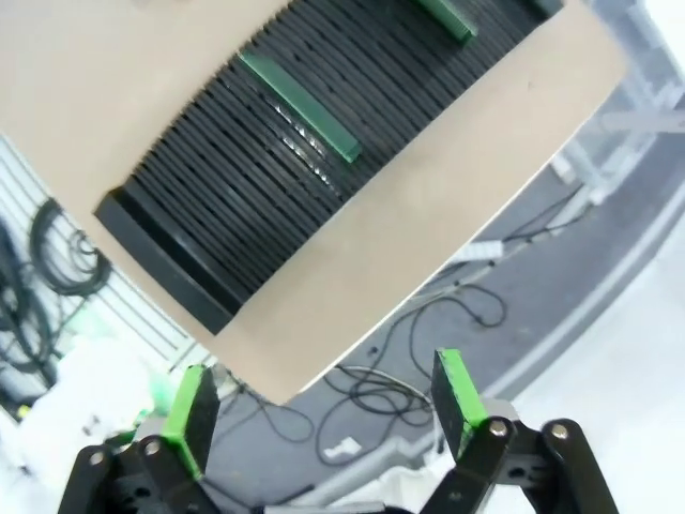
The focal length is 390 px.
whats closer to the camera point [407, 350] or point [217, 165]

Point [217, 165].

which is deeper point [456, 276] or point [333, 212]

Point [456, 276].

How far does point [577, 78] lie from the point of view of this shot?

0.34 meters.

